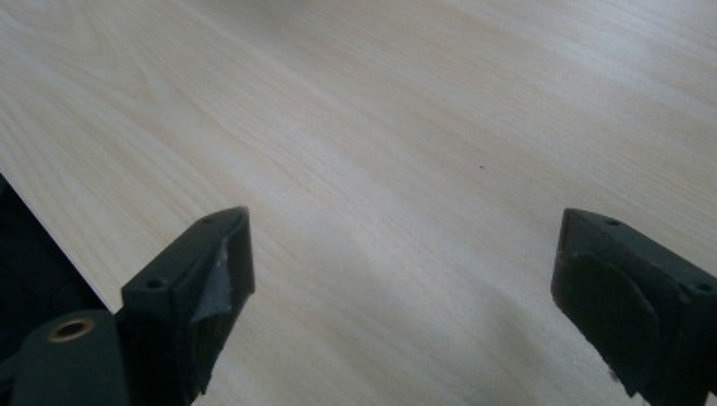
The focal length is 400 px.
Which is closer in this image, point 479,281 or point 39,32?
point 479,281

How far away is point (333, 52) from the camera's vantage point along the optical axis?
0.601 feet

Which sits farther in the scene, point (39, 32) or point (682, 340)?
point (39, 32)

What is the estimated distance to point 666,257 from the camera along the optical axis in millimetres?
70

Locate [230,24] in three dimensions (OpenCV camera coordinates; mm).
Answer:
(-64, -89, 199)

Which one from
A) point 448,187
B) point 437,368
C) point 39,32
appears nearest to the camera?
point 437,368

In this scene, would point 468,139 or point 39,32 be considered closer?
point 468,139

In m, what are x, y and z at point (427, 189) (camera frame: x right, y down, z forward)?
(0.025, -0.005, 0.145)

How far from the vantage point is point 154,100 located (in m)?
0.181

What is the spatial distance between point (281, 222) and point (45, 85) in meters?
0.146

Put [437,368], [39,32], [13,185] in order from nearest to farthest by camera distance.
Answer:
[437,368] → [13,185] → [39,32]

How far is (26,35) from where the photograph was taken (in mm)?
212

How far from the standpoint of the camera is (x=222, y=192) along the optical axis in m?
0.153

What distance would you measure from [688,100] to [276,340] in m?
0.176

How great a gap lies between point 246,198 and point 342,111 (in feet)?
0.173

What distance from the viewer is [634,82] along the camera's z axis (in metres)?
0.158

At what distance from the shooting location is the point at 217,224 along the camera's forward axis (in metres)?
0.088

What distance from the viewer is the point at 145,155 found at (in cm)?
16.6

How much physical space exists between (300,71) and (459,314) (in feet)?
0.405

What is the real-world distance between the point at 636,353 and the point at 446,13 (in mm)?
165

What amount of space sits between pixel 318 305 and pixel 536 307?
2.67 inches

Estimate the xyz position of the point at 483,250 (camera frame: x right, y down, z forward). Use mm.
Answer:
(41, 16, 132)

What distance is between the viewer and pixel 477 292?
0.126m
